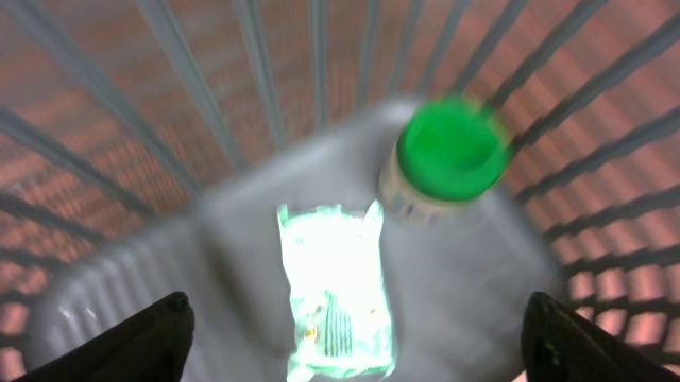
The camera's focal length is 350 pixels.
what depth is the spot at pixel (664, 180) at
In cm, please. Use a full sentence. The spot at pixel (664, 180) has a depth from the camera of 18.0 cm.
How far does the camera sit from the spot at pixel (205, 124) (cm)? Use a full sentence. From the viewpoint of this photo, the spot at pixel (205, 124) is 19.7 cm away.
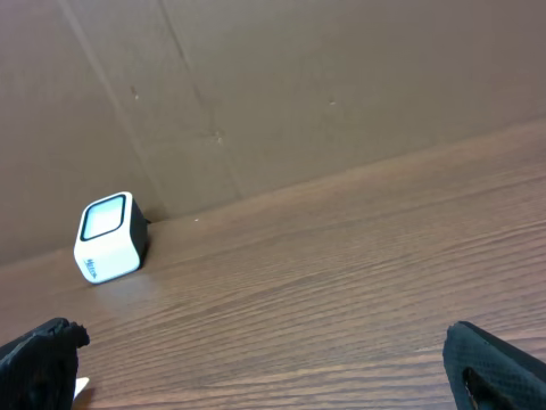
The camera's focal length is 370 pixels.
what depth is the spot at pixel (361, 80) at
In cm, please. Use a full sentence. The spot at pixel (361, 80) has a depth from the camera of 55.6 cm.
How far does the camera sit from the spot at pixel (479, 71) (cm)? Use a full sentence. From the viewpoint of this photo, the spot at pixel (479, 71) is 53.8 cm away.
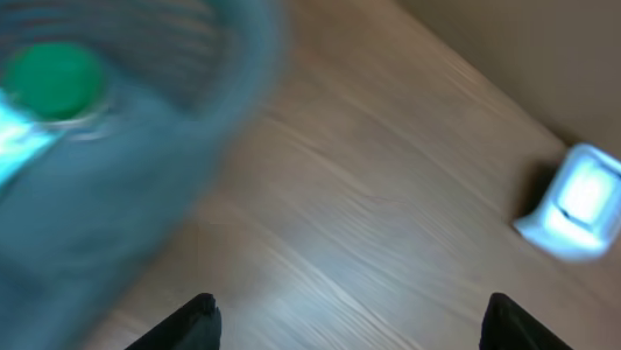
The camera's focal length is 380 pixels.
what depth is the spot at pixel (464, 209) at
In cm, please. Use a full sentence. The spot at pixel (464, 209) has a depth from the camera of 50.7 cm.
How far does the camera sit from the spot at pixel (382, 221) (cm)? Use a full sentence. From the viewpoint of this photo, the spot at pixel (382, 221) is 48.4 cm away.
